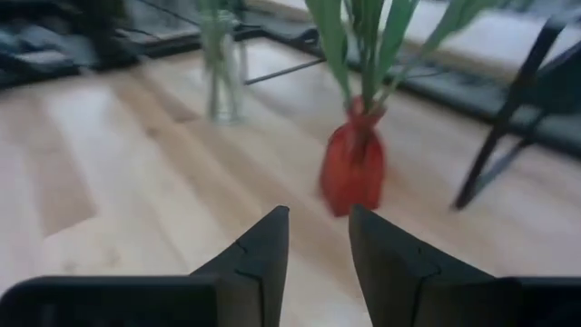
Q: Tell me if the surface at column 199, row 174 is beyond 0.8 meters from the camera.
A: No.
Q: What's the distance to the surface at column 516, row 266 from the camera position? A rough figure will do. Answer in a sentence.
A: It's 0.25 meters away.
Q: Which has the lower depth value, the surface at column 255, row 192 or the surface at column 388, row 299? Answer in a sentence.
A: The surface at column 388, row 299 is closer.
